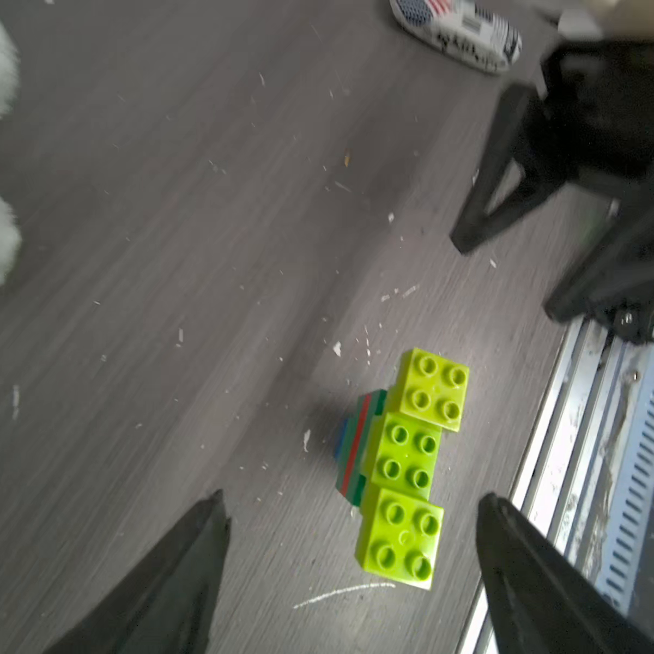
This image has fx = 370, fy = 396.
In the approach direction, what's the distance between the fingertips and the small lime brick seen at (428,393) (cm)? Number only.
7.6
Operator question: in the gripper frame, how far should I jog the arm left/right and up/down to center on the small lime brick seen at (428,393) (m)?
0.039 to the right / 0.021 down
